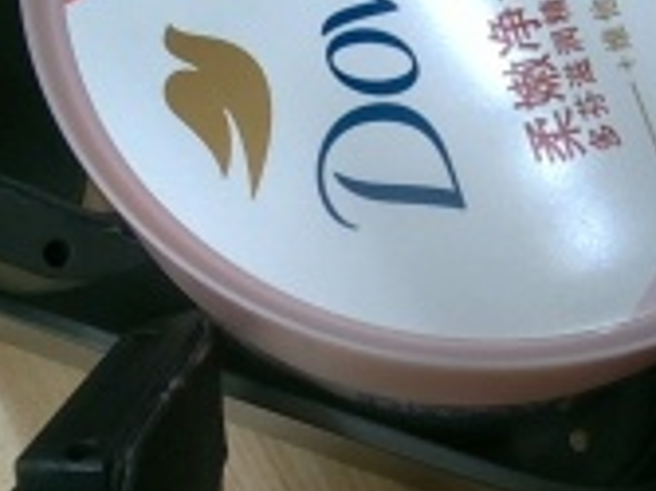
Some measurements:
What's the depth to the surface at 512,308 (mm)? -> 65mm
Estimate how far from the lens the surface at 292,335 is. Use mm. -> 67mm
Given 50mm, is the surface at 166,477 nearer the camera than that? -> No
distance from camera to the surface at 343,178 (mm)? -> 69mm
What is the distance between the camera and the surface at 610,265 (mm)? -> 68mm
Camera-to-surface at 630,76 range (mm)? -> 84mm
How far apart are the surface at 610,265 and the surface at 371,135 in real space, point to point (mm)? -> 22mm
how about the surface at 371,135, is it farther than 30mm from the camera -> Yes
